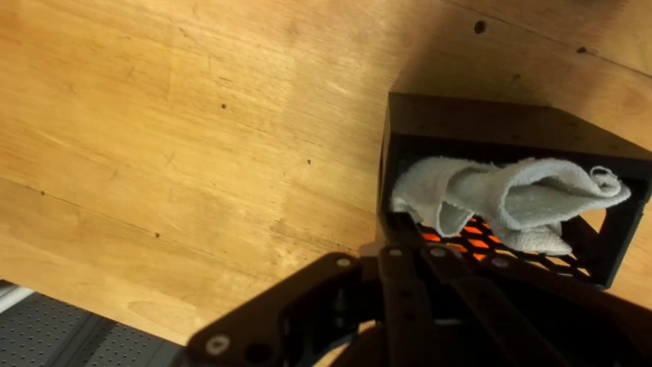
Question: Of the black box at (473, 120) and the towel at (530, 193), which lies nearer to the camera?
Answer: the towel

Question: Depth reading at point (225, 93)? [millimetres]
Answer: 340 millimetres

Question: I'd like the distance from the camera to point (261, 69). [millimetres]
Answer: 327 millimetres

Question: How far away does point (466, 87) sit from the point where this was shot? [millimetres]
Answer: 306 millimetres

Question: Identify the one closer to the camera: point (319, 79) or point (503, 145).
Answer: point (503, 145)

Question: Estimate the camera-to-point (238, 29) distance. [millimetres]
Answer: 317 millimetres

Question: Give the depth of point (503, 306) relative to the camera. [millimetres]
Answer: 92 millimetres

